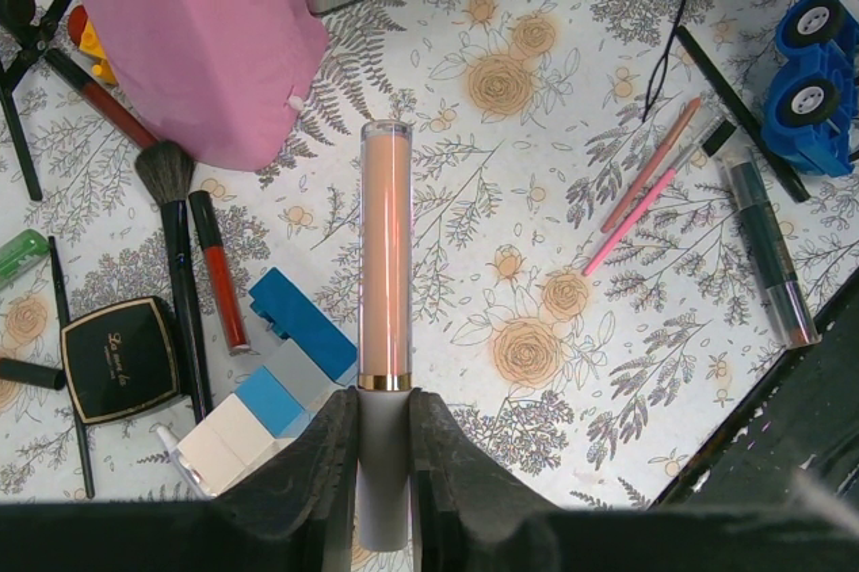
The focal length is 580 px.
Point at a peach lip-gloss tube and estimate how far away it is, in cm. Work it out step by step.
Location: (386, 136)
Opposite edges: (384, 121), (384, 550)
Size in the image = 550 - 121 = 429 px
Actual size ≈ 10.7 cm
Distance from the camera = focal length × actual size / size in the image = 580 × 10.7 / 429 = 14.5 cm
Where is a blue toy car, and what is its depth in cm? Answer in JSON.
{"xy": [817, 132], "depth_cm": 30.8}
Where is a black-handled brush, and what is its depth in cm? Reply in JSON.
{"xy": [163, 166], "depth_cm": 35.4}
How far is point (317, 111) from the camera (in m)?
0.37
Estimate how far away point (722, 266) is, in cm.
34.4
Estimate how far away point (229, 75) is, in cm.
29.7
